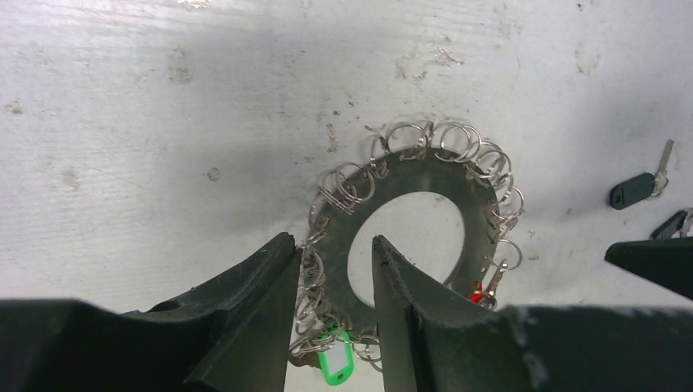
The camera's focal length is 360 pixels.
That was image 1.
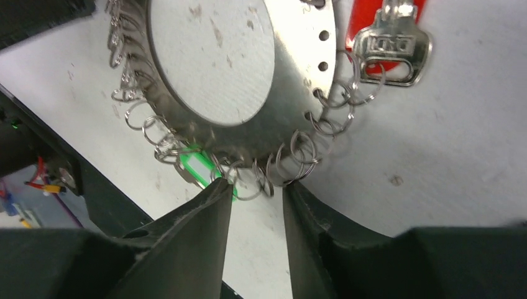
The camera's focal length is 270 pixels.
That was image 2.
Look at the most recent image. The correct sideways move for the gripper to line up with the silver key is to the right.
